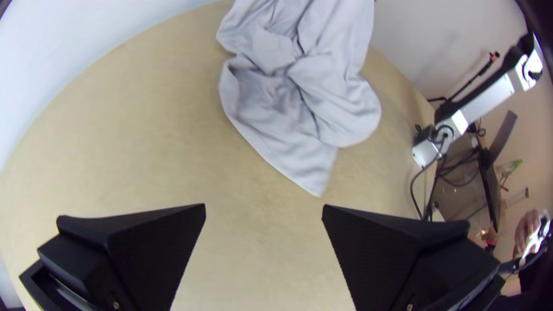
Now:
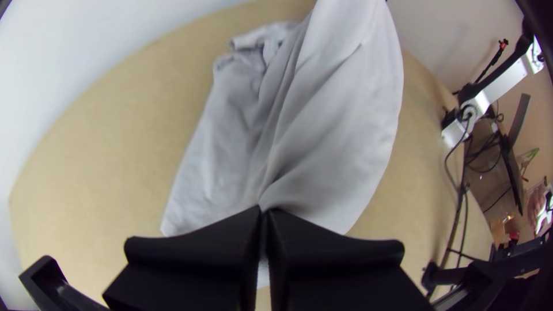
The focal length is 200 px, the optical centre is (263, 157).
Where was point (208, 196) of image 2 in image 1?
hidden
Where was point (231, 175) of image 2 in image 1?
[176, 199]
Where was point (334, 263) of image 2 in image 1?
on the gripper
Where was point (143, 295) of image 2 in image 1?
on the gripper
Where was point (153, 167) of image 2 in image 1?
[110, 186]
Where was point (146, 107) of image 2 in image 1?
[105, 122]
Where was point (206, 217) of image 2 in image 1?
hidden
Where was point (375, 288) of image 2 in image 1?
on the gripper
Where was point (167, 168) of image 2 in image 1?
[122, 188]
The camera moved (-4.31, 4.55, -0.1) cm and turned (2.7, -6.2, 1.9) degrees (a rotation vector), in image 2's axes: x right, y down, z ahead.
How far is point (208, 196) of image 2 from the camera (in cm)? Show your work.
In image 1: hidden, so can't triangulate
Depth by eye: about 22.9 cm
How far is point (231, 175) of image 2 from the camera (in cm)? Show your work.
In image 1: (176, 199)
Lens distortion: too large to triangulate
Depth by eye: about 24.2 cm
